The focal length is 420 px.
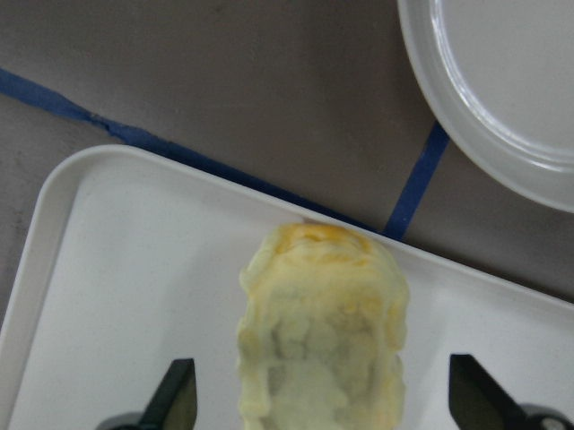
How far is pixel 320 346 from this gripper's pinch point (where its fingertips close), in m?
0.007

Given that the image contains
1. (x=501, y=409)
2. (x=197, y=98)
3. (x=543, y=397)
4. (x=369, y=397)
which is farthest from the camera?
(x=543, y=397)

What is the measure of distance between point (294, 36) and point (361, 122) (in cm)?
4.8

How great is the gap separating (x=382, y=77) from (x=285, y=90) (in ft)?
0.14

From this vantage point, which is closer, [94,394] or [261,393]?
[261,393]

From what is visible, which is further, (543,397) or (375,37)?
(543,397)

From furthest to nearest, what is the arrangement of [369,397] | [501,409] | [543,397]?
[543,397] > [369,397] > [501,409]

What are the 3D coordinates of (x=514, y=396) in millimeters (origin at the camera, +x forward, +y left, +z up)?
(214, -116, -94)

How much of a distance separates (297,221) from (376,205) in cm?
3.8

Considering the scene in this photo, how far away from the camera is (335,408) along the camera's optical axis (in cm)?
16.2

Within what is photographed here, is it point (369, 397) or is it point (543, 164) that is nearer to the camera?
point (369, 397)

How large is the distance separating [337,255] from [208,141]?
0.08 meters

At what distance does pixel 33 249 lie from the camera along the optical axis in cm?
18.2

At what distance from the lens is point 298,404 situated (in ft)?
0.54

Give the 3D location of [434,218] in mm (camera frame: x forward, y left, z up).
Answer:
(199, -69, -1)

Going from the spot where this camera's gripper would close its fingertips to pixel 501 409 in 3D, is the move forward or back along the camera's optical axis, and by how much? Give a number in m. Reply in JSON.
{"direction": "back", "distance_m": 0.050}

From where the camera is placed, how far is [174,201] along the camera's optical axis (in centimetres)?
18.9

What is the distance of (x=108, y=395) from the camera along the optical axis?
202 mm

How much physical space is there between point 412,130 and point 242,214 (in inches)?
3.42

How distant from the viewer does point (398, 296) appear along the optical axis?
0.543 feet

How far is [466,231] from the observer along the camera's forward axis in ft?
0.66

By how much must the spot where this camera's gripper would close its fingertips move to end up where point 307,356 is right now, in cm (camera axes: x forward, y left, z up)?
(0.1, 0.5, 0.3)

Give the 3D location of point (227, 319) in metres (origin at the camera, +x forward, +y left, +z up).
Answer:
(0.200, 0.029, -0.050)

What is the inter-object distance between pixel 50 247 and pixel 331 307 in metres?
0.13

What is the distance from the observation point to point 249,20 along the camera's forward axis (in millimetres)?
180

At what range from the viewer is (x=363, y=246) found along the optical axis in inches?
6.58

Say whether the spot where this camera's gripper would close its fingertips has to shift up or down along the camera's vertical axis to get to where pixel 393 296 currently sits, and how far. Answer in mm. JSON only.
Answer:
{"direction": "up", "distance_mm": 26}
